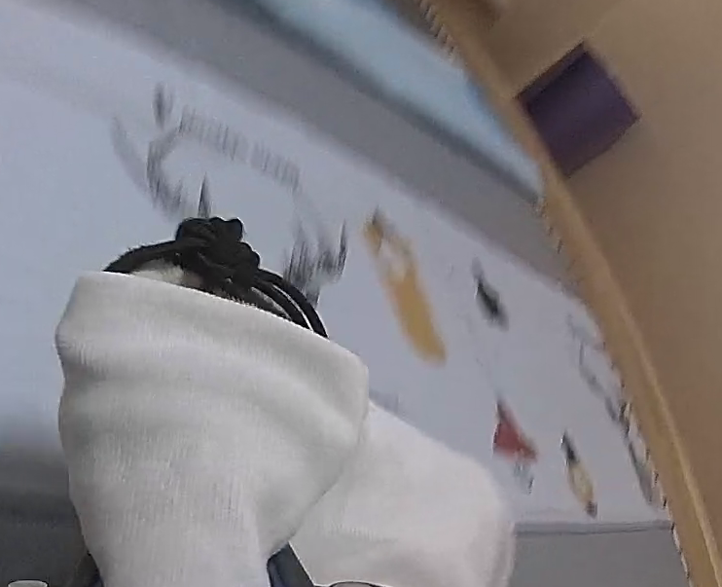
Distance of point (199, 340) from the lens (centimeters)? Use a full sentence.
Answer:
From the lens, point (199, 340) is about 14.2 centimeters away.
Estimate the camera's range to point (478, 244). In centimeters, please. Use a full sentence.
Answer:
Seen from the camera, point (478, 244) lies at a depth of 72.1 centimeters.
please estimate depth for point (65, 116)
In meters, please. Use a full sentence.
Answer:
The distance between the lens and point (65, 116) is 0.330 meters.
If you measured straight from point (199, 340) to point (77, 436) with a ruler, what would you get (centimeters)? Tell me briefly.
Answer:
Straight-line distance, point (199, 340) to point (77, 436): 3.2 centimeters.
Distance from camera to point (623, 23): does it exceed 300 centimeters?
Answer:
Nope.
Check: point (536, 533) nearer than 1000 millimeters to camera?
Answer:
Yep.
